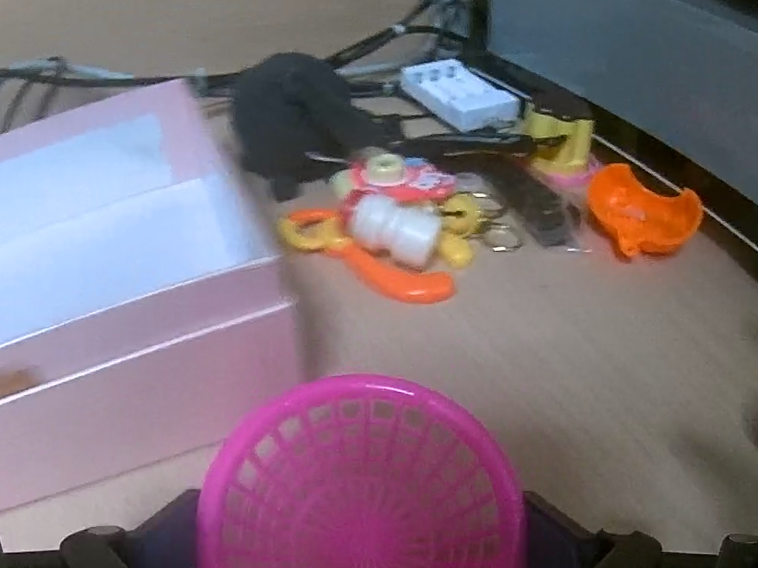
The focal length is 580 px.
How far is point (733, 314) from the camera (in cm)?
23.6
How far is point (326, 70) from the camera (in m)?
0.29
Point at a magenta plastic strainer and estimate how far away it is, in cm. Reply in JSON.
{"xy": [360, 514], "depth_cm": 13.0}
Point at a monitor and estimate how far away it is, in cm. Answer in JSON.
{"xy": [728, 5], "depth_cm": 22.4}
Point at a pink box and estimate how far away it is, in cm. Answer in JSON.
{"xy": [62, 407], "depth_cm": 16.2}
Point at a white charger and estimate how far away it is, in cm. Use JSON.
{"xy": [461, 93], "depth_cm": 37.0}
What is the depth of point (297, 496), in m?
0.13
